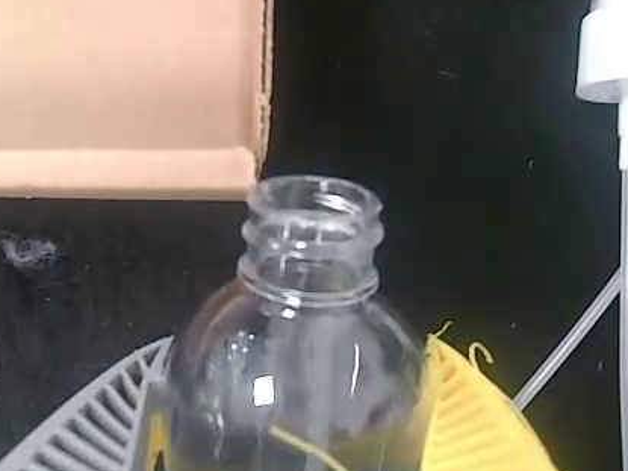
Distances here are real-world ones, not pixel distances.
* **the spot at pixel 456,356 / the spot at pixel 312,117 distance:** 8 centimeters
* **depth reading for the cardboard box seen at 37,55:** 17 centimeters
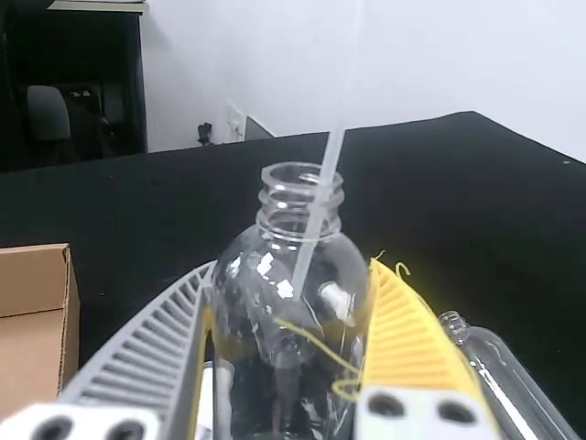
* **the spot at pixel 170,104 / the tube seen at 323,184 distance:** 160 centimeters
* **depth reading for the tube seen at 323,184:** 10 centimeters
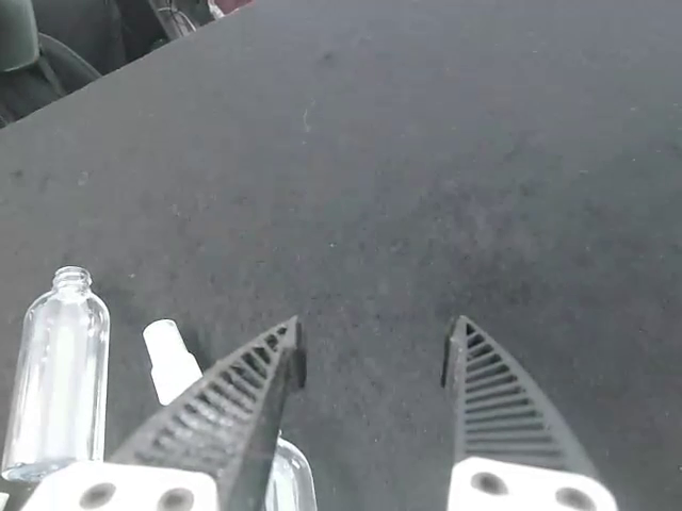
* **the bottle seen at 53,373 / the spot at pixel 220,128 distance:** 17 centimeters
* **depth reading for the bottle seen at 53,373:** 24 centimeters
